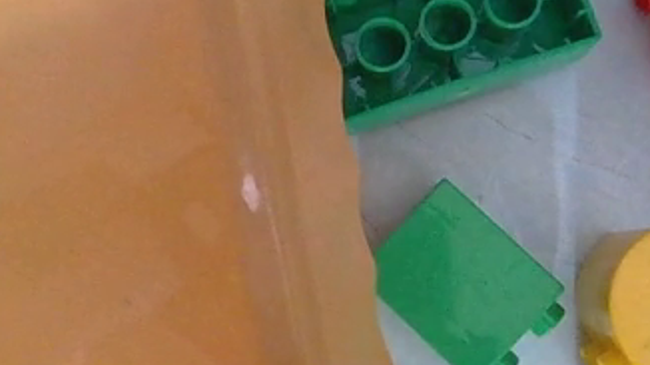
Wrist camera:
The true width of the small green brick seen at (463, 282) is 3.8 centimetres.
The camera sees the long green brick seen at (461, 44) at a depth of 18.2 centimetres.
